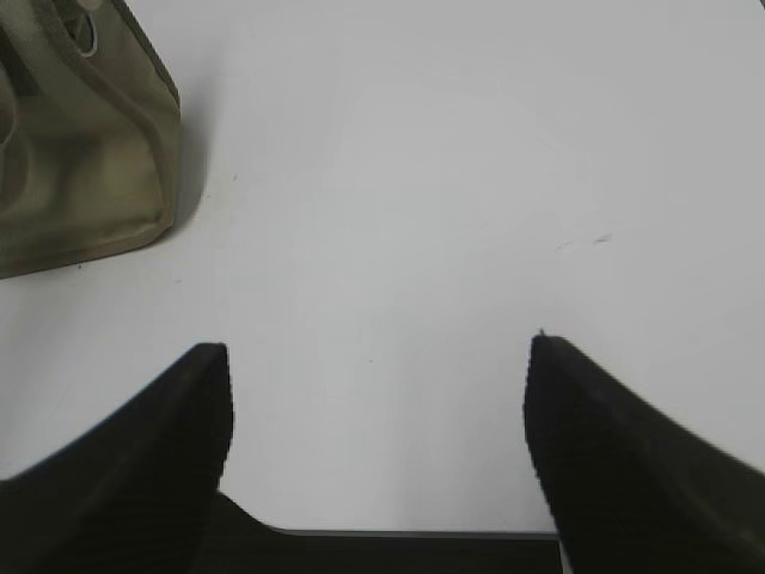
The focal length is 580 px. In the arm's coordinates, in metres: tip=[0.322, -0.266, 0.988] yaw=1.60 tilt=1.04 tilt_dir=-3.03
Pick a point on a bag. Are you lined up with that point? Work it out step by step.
Bag: at (84, 157)
Spot straight below the gripper: (439, 563)
Error right in the picture ≈ -0.229 m
Error up in the picture ≈ 0.260 m
Picture right, in the arm's axes = (cos(yaw), sin(yaw)) = (cos(1.60), sin(1.60)) = (-0.029, 1.000)
Picture up, in the arm's axes = (-sin(yaw), cos(yaw)) = (-1.000, -0.029)
Move = error right * picture right + error up * picture up = -0.229 * (-0.029, 1.000) + 0.260 * (-1.000, -0.029) = (-0.253, -0.237) m
Target = tip + move = (0.322, -0.266) + (-0.253, -0.237) = (0.069, -0.503) m
Length of the move = sqrt((-0.253)^2 + (-0.237)^2) = 0.347 m
Lined up (within 0.02 m)? 0.347 >= 0.02, so no
